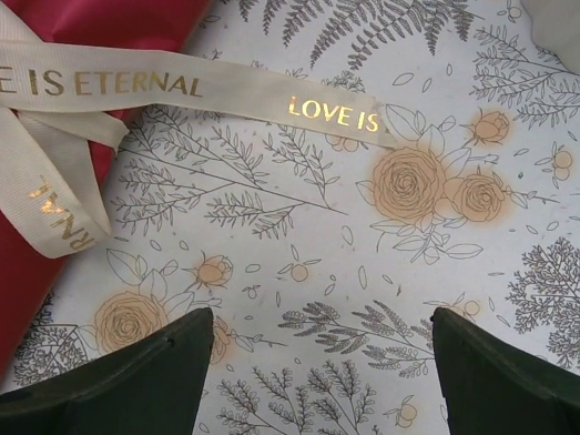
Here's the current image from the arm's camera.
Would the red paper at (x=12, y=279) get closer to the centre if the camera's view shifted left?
Yes
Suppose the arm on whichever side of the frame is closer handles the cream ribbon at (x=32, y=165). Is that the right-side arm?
No
